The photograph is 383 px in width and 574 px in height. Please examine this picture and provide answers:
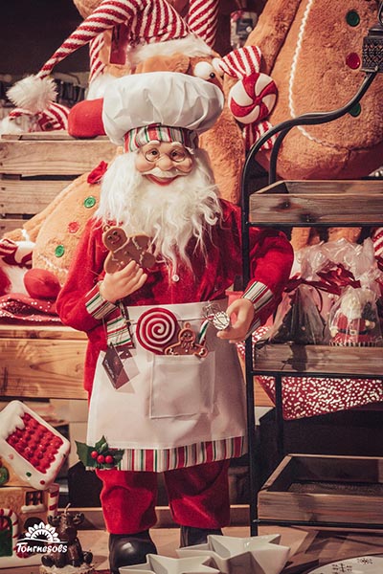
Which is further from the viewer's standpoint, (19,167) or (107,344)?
(19,167)

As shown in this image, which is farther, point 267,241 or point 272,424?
point 272,424

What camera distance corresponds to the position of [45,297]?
10.2 feet

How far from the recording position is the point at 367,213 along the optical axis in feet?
8.03

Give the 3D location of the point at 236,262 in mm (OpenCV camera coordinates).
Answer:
(115, -62, 2621)

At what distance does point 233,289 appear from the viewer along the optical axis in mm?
3395

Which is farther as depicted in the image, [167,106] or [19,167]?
[19,167]

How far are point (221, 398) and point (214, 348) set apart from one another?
0.13 meters

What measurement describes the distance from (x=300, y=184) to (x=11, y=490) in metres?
1.11

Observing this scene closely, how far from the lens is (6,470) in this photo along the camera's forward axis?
8.91 ft

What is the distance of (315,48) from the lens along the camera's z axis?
3.11 metres

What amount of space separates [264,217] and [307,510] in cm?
73

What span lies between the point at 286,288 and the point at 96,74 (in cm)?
101

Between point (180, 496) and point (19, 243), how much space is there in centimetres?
105

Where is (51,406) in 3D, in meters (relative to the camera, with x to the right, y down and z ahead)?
(-0.42, 0.35, 3.06)

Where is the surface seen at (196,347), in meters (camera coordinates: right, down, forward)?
(0.01, 0.15, 2.51)

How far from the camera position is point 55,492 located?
273 cm

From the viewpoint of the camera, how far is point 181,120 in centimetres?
249

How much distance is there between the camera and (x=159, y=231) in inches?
98.7

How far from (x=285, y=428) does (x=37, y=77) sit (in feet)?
4.33

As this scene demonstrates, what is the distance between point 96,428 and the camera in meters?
2.55
